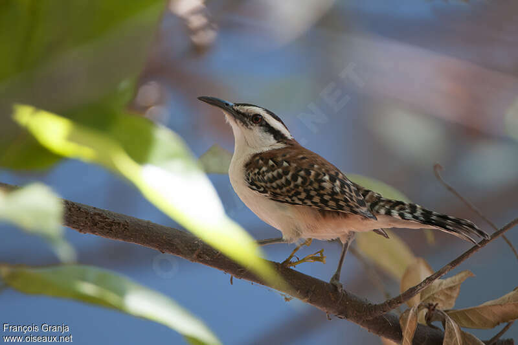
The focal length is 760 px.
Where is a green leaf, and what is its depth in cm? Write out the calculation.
Position in the image: (151, 173)
Edge pixels: (17, 105), (274, 272)
Apparent size = sqrt((274 - 17)^2 + (272 - 105)^2) = 306 px
Physical size ≈ 13.0 cm
Depth = focal length * physical size / apparent size = 760 * 13.0 / 306 = 32.3 cm
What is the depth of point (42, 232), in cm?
27.4
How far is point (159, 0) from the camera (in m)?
0.382
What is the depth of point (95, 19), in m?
0.372
